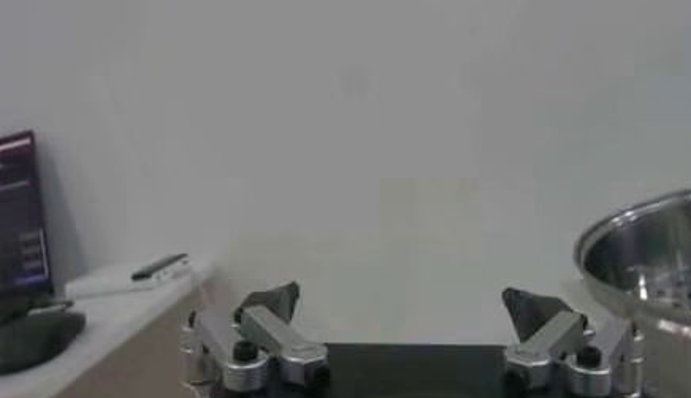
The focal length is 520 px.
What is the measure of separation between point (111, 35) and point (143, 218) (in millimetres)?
273

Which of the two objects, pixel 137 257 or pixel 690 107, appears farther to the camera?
pixel 137 257

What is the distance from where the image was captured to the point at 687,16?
585 millimetres

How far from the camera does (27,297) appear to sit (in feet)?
2.62

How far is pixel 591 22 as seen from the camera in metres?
0.61

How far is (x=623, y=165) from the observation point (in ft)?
2.10

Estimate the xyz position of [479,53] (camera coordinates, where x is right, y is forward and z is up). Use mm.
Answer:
(174, 655, 189)

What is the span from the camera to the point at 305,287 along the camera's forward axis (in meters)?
0.78

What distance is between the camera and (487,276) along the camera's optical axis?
0.71 meters

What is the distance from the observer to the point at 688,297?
16.70 inches

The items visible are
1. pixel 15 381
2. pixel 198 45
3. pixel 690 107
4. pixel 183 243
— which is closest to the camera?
pixel 15 381

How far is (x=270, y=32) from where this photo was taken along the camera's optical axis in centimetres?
71.7

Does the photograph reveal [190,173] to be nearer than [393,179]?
No

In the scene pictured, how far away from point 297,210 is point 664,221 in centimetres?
46.8

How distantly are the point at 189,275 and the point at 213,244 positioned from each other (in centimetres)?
6.5

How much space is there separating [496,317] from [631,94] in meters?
0.34

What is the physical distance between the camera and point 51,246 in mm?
859

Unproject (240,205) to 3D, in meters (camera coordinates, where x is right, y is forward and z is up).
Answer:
(-0.152, 0.775, -0.008)

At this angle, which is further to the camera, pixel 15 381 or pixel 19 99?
pixel 19 99

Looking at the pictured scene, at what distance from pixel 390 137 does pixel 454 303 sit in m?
0.25

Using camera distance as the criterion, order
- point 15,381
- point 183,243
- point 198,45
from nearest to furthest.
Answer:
point 15,381, point 198,45, point 183,243

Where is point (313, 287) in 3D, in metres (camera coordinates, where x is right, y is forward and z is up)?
(-0.046, 0.774, -0.128)

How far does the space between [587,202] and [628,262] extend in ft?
0.72
